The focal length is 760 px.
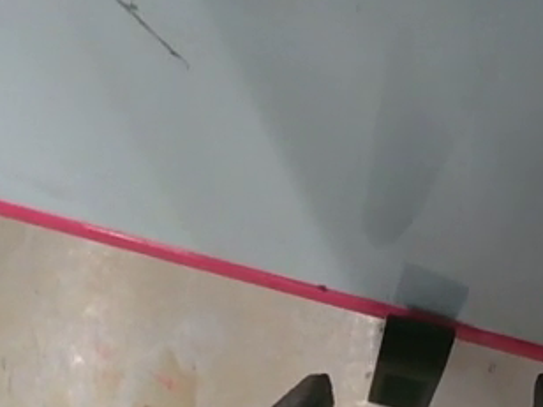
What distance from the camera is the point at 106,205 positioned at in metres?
0.166

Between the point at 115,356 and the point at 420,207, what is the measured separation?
100mm

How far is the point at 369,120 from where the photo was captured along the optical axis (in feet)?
0.389

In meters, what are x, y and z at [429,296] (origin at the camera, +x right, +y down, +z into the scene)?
(0.031, 0.018, 0.150)

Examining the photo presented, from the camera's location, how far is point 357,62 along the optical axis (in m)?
0.111

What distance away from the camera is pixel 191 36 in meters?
0.120

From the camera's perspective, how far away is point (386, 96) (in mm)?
113

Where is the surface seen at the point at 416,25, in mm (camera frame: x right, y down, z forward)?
(19, -23, 102)

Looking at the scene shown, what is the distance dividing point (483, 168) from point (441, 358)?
4.8 centimetres

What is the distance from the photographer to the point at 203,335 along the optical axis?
191 millimetres

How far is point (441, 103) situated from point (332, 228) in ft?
0.133

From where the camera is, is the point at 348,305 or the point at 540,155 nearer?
the point at 540,155

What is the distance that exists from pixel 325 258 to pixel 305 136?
33 mm

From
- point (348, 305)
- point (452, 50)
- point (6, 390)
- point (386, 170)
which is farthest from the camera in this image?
point (6, 390)

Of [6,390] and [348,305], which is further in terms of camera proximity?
[6,390]

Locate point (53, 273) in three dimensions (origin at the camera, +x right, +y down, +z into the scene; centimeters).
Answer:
(-5.2, 1.8, 20.3)

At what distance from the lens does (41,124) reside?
151mm

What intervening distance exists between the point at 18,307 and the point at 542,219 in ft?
0.453

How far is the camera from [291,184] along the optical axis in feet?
0.452

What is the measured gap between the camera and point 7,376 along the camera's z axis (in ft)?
0.683

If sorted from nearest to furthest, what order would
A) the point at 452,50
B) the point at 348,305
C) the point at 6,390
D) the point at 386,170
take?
the point at 452,50 → the point at 386,170 → the point at 348,305 → the point at 6,390

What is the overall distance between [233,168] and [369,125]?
0.031 metres

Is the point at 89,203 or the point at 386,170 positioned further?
the point at 89,203
